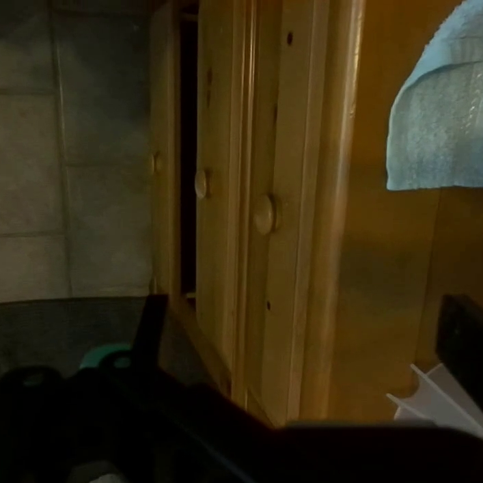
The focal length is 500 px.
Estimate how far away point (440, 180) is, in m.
0.368
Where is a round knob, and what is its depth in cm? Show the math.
Position in the image: (264, 205)
Opposite edges: (265, 195), (265, 234)
Apparent size = 234 - 195 = 39 px
Real size ≈ 4.3 cm
Distance = focal length · real size / apparent size = 500 · 4.3 / 39 = 55.1 cm
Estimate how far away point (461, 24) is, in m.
0.327
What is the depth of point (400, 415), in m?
0.426
